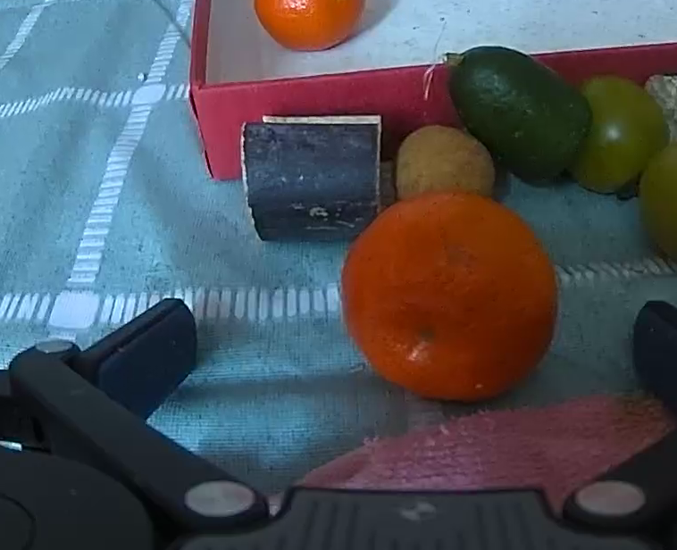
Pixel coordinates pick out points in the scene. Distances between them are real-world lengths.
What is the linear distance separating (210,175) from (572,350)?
0.118 meters

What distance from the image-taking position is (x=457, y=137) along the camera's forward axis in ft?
0.557

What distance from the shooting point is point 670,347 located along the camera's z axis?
0.379 ft

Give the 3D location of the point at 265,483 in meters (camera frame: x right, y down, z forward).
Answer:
(-0.016, 0.044, 0.134)

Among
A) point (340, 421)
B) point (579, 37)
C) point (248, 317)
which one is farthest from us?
point (579, 37)

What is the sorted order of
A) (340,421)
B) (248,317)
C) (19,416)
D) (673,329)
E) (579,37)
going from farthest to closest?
(579,37)
(248,317)
(340,421)
(673,329)
(19,416)

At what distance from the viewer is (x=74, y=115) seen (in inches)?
9.29

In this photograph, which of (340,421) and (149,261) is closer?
(340,421)

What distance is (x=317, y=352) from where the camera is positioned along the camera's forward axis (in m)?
0.158

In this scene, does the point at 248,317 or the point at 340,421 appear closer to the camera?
the point at 340,421

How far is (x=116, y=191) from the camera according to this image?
20.3cm

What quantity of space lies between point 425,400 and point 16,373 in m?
0.086

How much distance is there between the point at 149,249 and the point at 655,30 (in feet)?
0.747

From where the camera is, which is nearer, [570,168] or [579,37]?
[570,168]

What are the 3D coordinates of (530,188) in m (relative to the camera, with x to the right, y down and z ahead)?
(0.056, -0.025, 0.188)

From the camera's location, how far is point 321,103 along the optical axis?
0.182m

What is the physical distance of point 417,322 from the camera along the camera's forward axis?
12.6cm

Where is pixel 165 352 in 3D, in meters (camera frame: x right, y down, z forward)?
(-0.035, 0.016, 0.133)

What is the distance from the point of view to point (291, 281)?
173mm

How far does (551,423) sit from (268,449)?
0.191ft

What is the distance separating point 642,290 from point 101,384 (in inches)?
5.05

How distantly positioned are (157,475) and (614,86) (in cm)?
16.1

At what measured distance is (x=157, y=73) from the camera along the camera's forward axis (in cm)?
25.3
